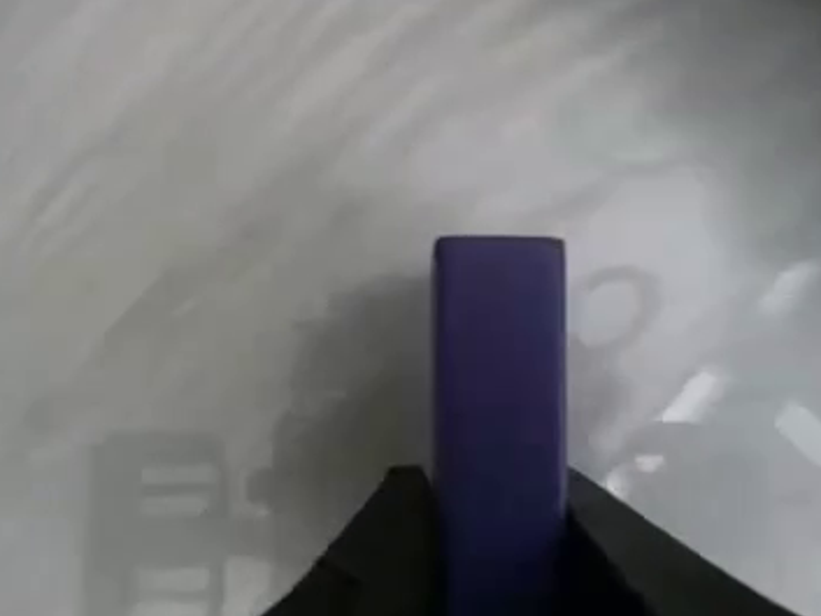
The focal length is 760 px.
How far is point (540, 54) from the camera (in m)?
0.123
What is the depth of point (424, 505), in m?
0.091
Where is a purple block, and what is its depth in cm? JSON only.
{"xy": [498, 273], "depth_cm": 8.6}
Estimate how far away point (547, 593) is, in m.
0.085
